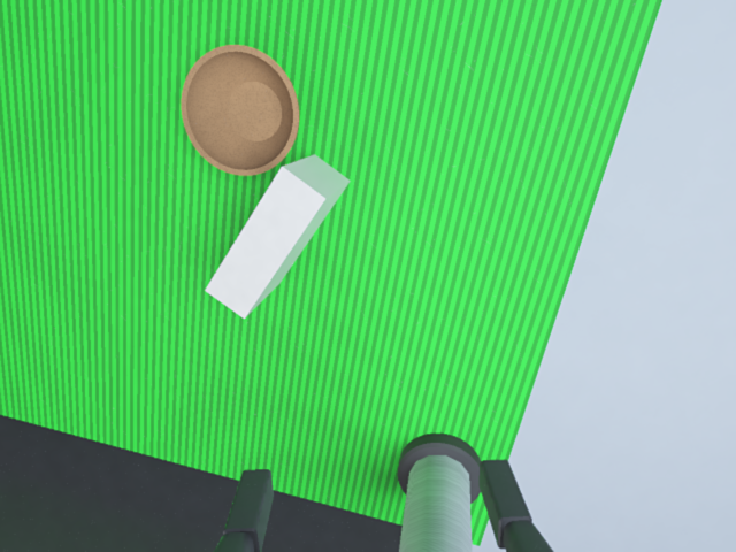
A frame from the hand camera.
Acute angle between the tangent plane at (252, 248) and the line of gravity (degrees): 90
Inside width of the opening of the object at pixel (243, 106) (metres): 0.10
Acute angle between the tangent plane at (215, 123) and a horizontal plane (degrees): 51
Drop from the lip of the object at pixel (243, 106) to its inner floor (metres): 0.03
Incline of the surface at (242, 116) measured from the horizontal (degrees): 0
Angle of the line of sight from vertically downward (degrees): 22
